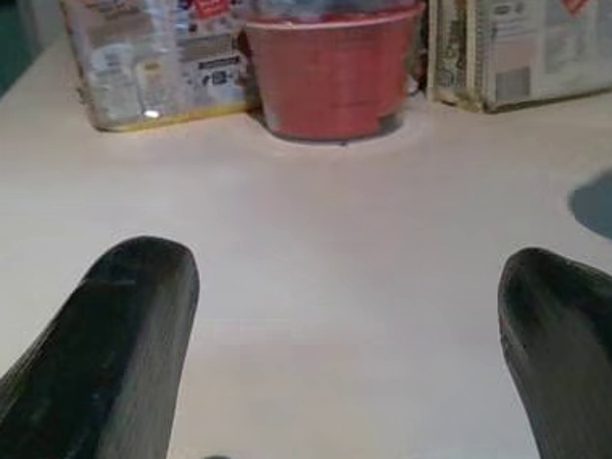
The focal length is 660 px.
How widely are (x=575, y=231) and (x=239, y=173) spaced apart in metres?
0.210

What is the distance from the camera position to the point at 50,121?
1.889 feet

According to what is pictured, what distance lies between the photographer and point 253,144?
1.567 ft

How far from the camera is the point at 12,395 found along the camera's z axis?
0.066m

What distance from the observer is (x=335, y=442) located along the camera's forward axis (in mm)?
201

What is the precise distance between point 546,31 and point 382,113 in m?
0.138

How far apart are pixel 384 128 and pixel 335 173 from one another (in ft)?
0.240

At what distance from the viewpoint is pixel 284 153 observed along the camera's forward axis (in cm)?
45.4

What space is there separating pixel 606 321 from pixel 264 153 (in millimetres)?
392

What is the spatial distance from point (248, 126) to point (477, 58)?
0.181 meters

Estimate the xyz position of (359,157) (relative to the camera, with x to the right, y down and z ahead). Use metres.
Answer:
(0.036, -0.048, 0.436)

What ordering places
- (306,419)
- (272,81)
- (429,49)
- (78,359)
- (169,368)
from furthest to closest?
1. (429,49)
2. (272,81)
3. (306,419)
4. (169,368)
5. (78,359)

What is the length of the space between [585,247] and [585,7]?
25.6 centimetres

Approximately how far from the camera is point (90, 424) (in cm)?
6.2

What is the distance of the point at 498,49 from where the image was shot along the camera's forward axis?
0.471m

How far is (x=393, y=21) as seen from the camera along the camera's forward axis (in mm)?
428

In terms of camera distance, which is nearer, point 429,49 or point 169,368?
point 169,368

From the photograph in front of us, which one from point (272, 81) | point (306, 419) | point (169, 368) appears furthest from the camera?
point (272, 81)

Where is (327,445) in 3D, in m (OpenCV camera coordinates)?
(0.007, 0.065, 0.200)

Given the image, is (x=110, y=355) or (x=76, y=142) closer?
(x=110, y=355)

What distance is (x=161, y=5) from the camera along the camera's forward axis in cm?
49.7

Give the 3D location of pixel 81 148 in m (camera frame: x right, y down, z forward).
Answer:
(-0.173, -0.062, 0.501)

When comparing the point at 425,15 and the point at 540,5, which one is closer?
the point at 540,5
